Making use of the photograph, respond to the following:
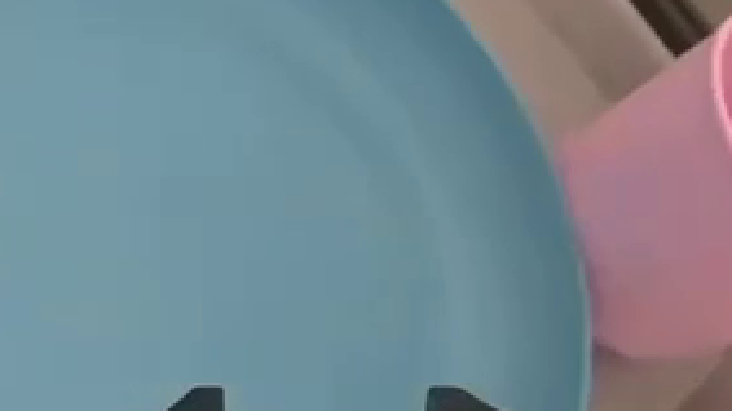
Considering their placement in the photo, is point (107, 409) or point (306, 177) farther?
point (306, 177)

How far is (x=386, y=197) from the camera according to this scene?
0.918 ft

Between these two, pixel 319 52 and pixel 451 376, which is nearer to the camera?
pixel 451 376

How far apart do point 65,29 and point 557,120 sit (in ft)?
0.60

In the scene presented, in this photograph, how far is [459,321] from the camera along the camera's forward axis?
0.891 feet

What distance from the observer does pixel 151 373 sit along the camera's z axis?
0.22m

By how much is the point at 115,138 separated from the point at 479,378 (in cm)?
13.2

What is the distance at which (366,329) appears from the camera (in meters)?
0.26

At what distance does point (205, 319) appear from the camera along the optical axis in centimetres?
23.1

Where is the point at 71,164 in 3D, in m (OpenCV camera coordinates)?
(-0.083, -0.012, 0.231)

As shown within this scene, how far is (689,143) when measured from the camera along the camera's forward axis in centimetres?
23.8

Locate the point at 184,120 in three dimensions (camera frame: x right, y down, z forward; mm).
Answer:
(-56, -26, 256)

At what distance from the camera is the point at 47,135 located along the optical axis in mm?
231

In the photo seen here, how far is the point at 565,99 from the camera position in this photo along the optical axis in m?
0.34

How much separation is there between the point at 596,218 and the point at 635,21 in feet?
0.41

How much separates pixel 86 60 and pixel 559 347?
16.5 centimetres

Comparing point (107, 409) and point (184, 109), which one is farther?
point (184, 109)

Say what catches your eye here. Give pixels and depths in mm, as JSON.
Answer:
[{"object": "round blue plate", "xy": [63, 192], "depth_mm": 227}]
